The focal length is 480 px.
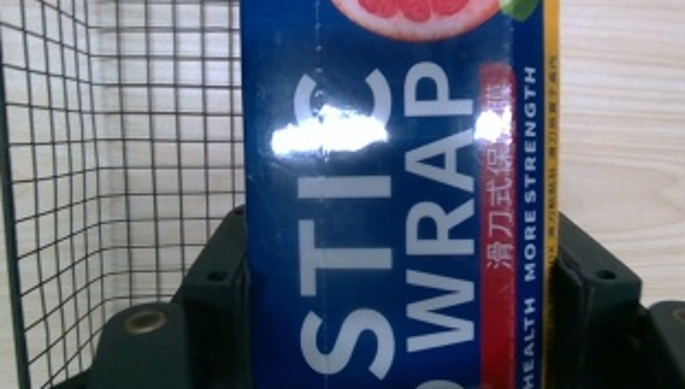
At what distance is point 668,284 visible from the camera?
0.892 ft

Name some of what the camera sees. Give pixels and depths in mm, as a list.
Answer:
- plastic wrap box [396, 194]: 73 mm

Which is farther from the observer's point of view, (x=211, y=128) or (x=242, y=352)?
(x=211, y=128)

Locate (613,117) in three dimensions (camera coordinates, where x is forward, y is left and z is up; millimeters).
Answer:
(254, -145, 41)

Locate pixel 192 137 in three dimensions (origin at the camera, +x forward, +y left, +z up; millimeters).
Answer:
(232, 73, 28)

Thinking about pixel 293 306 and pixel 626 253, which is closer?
pixel 293 306

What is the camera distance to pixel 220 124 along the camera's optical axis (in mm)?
233

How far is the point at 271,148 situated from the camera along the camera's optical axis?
7.4 centimetres

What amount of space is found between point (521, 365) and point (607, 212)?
0.221 metres

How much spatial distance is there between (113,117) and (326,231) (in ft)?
0.624

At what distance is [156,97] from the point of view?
0.227 metres

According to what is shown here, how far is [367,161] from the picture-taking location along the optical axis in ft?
0.240

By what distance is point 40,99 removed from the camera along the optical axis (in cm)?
21.9

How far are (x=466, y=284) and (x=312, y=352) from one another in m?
0.027

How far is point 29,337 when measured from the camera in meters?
0.236

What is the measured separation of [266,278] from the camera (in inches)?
2.97

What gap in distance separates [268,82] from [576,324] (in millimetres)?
60

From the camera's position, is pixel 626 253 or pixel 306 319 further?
pixel 626 253
